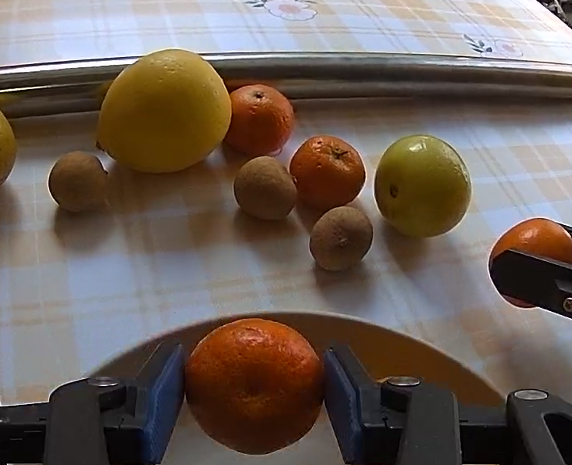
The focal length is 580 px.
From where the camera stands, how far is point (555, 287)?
204mm

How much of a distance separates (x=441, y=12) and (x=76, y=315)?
0.412 m

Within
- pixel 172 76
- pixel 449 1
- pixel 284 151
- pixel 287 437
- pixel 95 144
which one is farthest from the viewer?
pixel 449 1

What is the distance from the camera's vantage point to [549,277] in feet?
0.682

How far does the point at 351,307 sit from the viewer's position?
0.250 meters

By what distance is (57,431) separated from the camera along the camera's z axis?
3.21 inches

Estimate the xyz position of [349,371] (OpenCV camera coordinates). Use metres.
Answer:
(0.014, 0.030, 0.122)

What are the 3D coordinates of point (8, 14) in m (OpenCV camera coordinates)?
(-0.192, -0.152, 0.354)

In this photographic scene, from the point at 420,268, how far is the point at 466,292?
0.026 metres

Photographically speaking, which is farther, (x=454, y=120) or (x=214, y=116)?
(x=454, y=120)

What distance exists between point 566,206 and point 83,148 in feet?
0.917

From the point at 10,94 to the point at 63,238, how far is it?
0.087 meters

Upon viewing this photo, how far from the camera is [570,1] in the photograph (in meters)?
0.741

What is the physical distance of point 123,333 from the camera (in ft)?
0.715

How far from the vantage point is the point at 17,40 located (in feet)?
1.091

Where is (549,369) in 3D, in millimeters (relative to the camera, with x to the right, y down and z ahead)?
(123, 64, 247)

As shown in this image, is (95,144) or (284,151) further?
(284,151)

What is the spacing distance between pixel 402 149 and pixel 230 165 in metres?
0.086

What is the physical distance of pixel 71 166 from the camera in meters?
0.239

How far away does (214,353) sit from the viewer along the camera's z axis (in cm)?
12.6

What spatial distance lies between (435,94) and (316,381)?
0.278m

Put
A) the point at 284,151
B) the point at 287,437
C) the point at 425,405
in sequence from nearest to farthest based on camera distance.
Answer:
the point at 425,405 → the point at 287,437 → the point at 284,151

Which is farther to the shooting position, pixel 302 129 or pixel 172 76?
pixel 302 129
